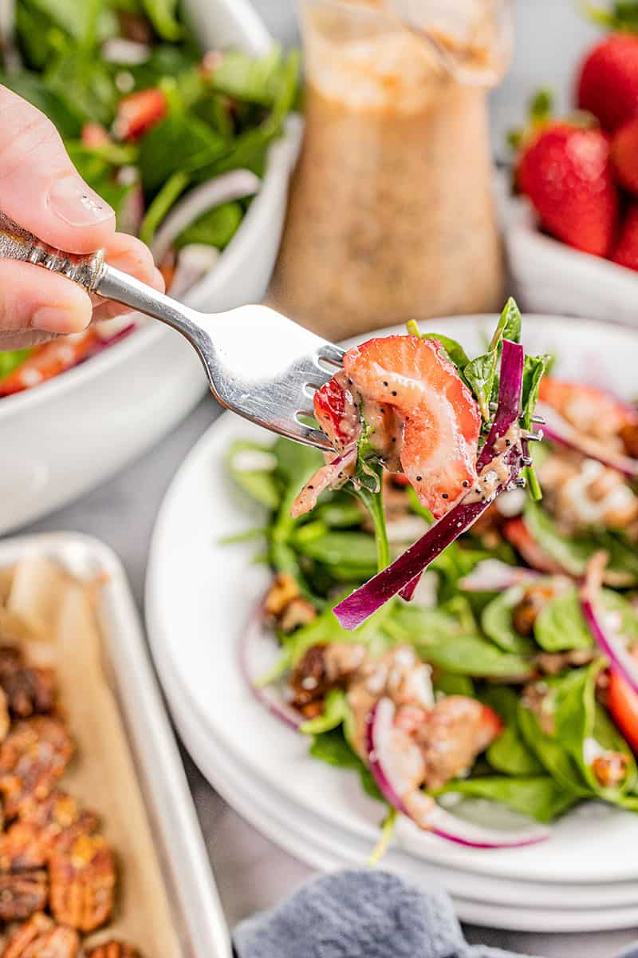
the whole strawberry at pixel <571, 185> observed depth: 510 millimetres.
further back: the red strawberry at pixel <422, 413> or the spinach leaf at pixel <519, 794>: The spinach leaf.
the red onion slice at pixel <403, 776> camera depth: 411 millimetres.
